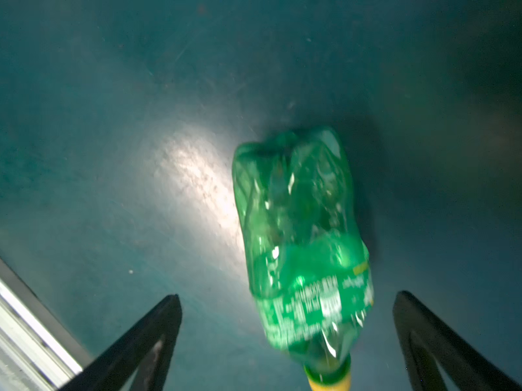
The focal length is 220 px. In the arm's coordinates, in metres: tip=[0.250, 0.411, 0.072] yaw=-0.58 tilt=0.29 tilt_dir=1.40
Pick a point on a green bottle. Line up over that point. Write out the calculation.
Green bottle: pixel (306, 254)
Where the gripper would land: (281, 286)
Offset right in the picture ~ 0.012 m
Offset up in the picture ~ 0.015 m
Picture right, in the arm's axes = (cos(yaw), sin(yaw)) = (cos(-0.58), sin(-0.58)) = (0.836, -0.548)
Picture up, in the arm's axes = (-sin(yaw), cos(yaw)) = (0.548, 0.836)
Move = offset right * picture right + offset up * picture up = 0.012 * (0.836, -0.548) + 0.015 * (0.548, 0.836) = (0.018, 0.006) m
Goal = tip + move = (0.250, 0.411) + (0.018, 0.006) = (0.268, 0.417) m
Distance to move = sqrt(0.018**2 + 0.006**2) = 0.019 m
Lined up before moving (within 0.02 m)? 0.019 < 0.02, so yes
